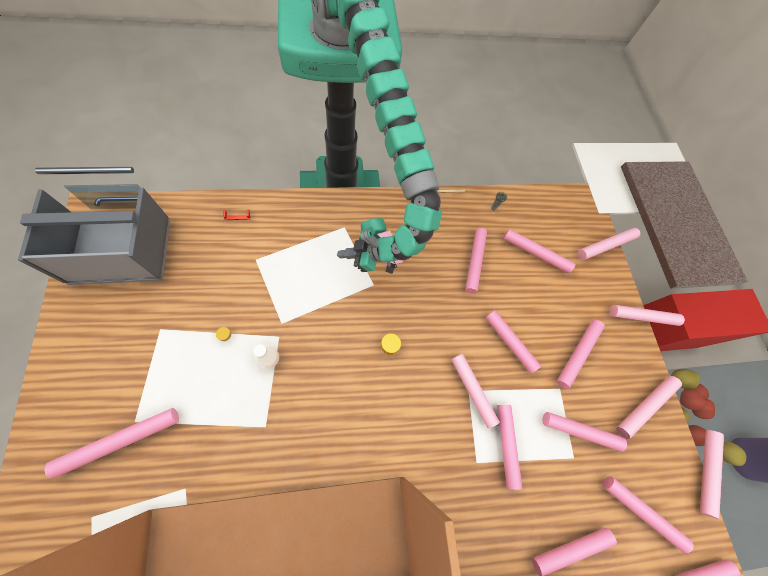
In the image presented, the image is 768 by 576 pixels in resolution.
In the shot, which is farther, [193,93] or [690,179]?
[193,93]

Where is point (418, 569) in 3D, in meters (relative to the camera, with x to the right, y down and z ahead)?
(0.075, 0.614, 0.771)

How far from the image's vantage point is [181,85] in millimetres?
2354

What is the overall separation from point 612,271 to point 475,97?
1.880m

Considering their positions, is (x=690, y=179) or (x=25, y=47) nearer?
(x=690, y=179)

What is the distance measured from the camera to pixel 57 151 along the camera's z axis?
2080 millimetres

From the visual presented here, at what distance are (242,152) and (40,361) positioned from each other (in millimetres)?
1617

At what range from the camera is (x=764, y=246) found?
6.845ft

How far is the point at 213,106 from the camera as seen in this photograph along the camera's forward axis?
7.610ft

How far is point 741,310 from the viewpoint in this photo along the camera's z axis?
1.710 meters

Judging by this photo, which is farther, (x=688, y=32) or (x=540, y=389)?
(x=688, y=32)

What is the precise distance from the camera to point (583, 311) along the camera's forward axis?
1227 millimetres

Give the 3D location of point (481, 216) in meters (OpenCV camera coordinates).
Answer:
(0.366, -0.268, 1.324)

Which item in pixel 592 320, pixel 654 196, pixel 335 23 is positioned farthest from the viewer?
pixel 654 196

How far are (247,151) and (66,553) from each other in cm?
210.3

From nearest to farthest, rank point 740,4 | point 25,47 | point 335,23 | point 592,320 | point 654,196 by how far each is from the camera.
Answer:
point 335,23 < point 592,320 < point 654,196 < point 740,4 < point 25,47

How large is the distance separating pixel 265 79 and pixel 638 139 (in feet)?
8.996

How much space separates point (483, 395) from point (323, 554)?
59.2 centimetres

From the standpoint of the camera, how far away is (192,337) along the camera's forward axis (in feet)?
3.464

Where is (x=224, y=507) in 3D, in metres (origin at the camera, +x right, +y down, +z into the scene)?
(-0.409, 0.563, 0.905)

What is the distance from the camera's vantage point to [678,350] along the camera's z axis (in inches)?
80.35

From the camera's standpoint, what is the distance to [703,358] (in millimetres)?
2039

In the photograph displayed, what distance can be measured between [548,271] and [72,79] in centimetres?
307.3
